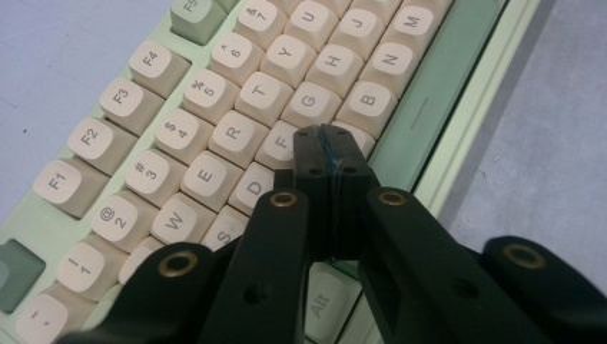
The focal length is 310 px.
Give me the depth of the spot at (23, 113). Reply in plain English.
6.9in.
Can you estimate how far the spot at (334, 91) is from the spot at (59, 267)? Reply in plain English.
Best guess: 4.5in.
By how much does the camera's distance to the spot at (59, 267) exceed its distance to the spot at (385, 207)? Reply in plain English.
Roughly 1.2in.
